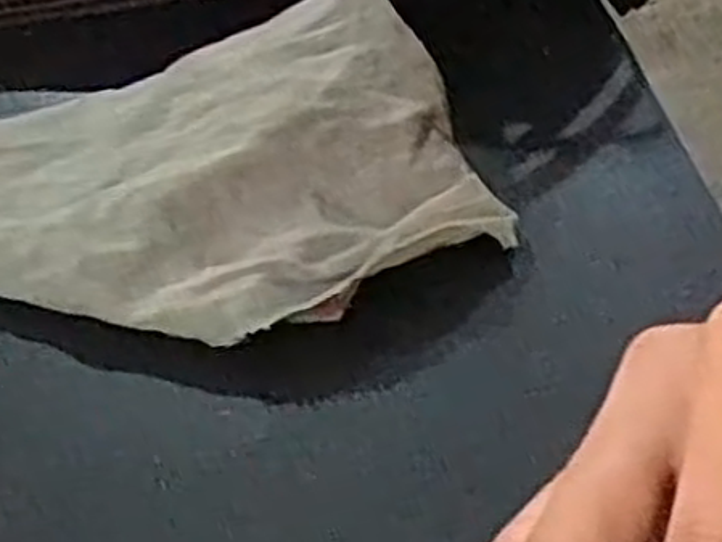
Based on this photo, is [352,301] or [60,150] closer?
[352,301]

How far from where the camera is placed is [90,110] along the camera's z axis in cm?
37.5

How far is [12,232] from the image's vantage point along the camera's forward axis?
33.7 cm

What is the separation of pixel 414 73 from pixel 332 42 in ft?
0.091

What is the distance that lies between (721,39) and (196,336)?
56.04 inches

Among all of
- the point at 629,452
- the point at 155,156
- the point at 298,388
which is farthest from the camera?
the point at 155,156

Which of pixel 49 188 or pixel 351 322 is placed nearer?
pixel 351 322

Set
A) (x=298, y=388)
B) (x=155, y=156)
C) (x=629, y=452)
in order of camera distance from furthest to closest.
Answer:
(x=155, y=156) → (x=298, y=388) → (x=629, y=452)

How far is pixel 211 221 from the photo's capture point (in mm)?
325

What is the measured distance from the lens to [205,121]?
342 millimetres

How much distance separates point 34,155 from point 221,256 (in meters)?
0.086

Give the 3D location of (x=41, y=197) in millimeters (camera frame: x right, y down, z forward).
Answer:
(-99, -23, 351)

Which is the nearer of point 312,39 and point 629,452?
point 629,452

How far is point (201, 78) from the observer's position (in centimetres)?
35.6

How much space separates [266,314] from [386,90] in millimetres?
81

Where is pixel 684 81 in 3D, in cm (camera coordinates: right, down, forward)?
(42.9, -25.2, 152.4)

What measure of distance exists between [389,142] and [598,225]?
65 mm

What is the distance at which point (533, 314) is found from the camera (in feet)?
1.038

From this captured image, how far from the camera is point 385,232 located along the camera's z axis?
32.1 cm

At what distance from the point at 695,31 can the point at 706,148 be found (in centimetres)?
22.3

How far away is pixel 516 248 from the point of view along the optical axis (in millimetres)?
327

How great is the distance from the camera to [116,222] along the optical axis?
328 millimetres

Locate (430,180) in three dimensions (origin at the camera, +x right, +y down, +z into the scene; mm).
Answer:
(20, -26, 333)
